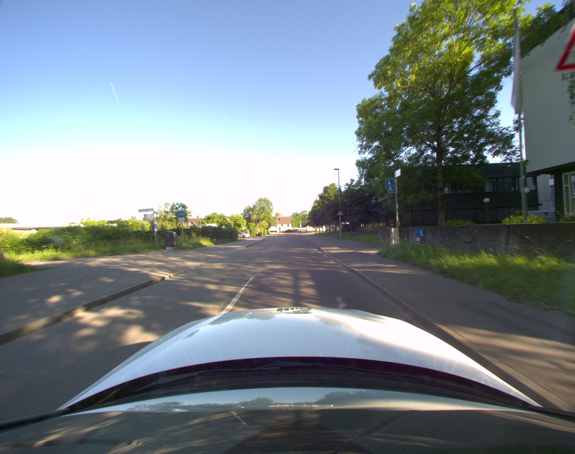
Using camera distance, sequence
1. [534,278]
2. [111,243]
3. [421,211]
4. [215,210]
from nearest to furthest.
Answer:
1. [534,278]
2. [111,243]
3. [421,211]
4. [215,210]

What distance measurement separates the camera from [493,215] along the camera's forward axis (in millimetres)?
25273

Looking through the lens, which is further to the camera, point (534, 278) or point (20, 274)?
point (20, 274)

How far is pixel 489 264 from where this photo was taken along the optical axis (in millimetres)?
5333

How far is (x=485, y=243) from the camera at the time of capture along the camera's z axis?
687 centimetres

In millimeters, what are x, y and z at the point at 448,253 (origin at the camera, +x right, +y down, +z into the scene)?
(5072, 889, 6969)

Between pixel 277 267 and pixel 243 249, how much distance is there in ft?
31.8

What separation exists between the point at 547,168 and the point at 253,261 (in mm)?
23069

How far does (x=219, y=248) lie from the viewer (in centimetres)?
1732

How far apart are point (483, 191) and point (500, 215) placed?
3404mm

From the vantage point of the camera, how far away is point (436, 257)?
6816 millimetres

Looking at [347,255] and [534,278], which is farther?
[347,255]

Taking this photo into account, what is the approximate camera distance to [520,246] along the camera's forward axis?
19.8 ft

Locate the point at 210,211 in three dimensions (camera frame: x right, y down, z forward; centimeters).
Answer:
(-2206, -377, 5826)

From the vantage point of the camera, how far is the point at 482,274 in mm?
4896

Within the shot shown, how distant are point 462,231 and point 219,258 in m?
11.2

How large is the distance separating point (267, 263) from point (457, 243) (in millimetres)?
7275

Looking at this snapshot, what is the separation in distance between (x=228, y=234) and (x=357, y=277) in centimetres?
2553

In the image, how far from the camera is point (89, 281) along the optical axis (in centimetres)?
627

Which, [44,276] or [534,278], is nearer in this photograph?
[534,278]

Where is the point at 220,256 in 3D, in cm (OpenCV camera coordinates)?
(-428, 182, 1304)

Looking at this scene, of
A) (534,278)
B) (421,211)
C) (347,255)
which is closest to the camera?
(534,278)

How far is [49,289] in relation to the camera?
18.0ft
